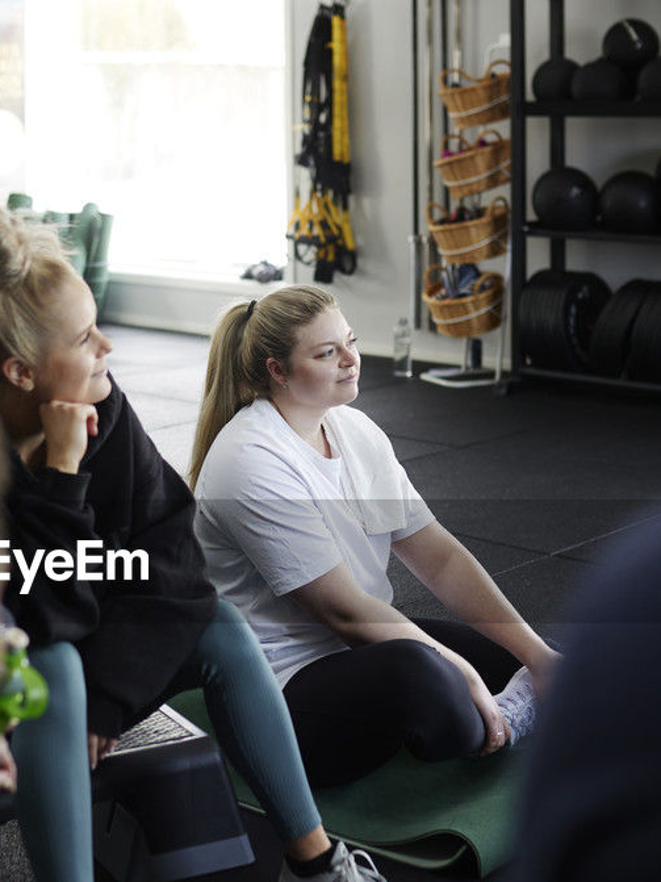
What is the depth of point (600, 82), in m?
6.457
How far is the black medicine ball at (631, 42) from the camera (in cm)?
641.0
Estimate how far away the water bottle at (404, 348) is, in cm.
770.7
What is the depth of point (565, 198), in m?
6.691
